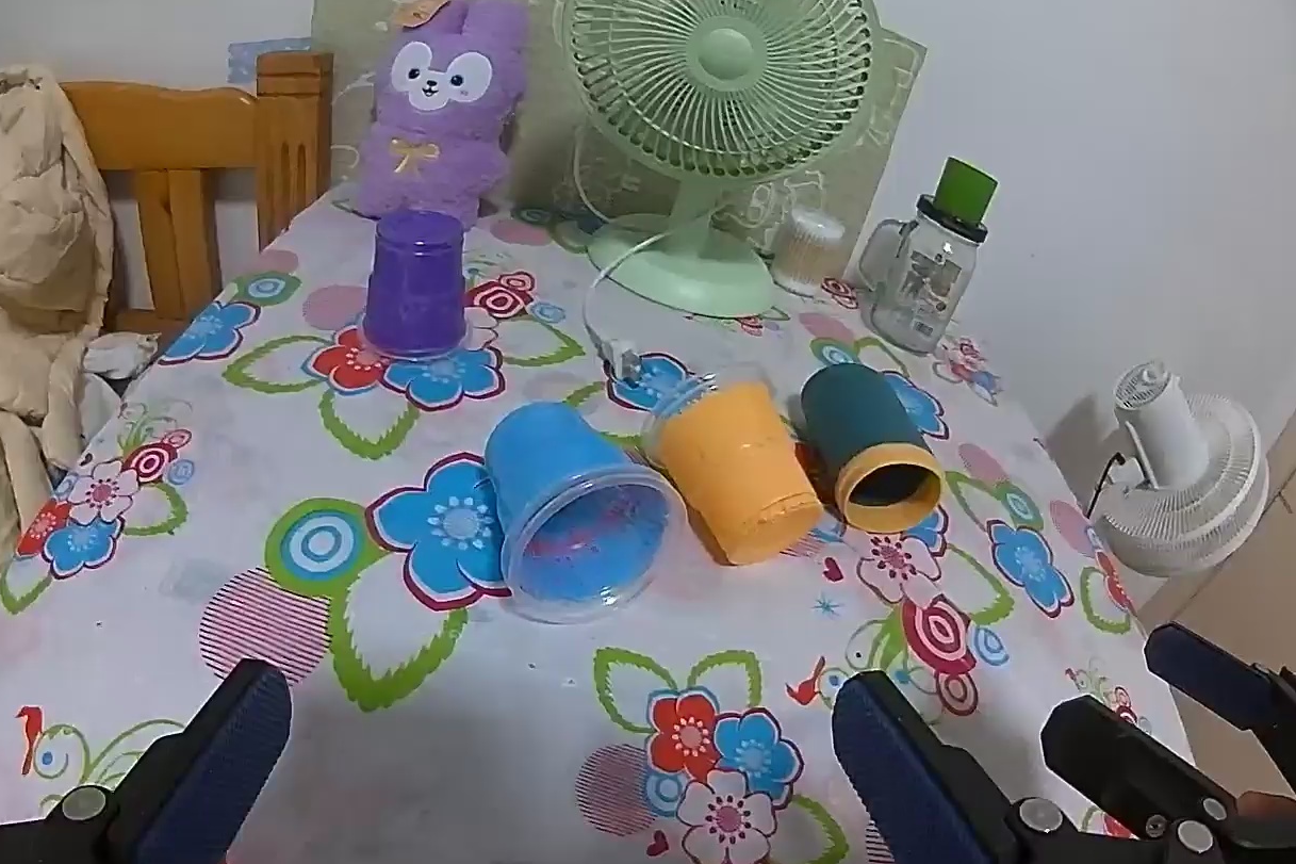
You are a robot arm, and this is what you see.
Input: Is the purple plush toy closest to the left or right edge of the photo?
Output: left
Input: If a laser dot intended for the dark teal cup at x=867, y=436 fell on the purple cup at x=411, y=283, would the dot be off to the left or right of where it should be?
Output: left
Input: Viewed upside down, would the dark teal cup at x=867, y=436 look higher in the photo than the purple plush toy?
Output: yes
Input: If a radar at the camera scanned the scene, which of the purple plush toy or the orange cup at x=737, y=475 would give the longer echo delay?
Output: the purple plush toy
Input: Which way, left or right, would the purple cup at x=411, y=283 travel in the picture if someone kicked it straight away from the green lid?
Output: left
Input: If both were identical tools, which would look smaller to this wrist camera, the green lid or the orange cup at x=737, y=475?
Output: the green lid
